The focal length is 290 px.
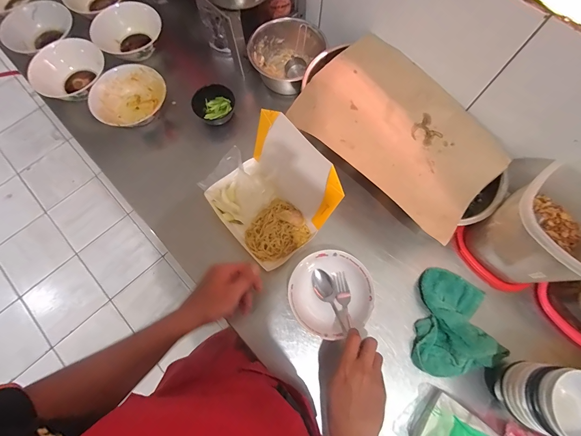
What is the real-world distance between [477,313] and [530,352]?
0.096 meters

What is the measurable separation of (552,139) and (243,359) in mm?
642

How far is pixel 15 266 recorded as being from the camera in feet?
4.787

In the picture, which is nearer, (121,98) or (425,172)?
(425,172)

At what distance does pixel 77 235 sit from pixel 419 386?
64.94 inches

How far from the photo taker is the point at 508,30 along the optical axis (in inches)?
19.28

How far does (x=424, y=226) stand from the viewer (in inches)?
18.38

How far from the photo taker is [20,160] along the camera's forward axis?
5.375ft

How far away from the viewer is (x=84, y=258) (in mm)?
1443

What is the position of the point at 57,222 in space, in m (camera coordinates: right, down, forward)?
(-1.221, 0.024, 1.529)

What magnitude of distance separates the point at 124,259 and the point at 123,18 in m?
1.069

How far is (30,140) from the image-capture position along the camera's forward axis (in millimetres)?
1685

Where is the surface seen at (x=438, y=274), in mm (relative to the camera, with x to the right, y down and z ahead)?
(281, 106, 553)

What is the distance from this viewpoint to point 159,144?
71.4 centimetres

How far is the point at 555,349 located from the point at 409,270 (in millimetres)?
284

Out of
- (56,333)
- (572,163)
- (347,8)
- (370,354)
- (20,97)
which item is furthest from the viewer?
(20,97)

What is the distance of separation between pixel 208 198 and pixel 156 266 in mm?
1032

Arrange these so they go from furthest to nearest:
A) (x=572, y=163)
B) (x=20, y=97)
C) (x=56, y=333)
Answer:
(x=20, y=97) > (x=56, y=333) > (x=572, y=163)

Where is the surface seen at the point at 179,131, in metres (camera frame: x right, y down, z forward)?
(-0.274, -0.214, 0.717)

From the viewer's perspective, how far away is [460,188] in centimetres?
52.1

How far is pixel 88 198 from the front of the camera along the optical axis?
5.071ft

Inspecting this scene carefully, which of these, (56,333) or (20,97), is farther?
(20,97)

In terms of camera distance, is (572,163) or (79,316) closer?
(572,163)
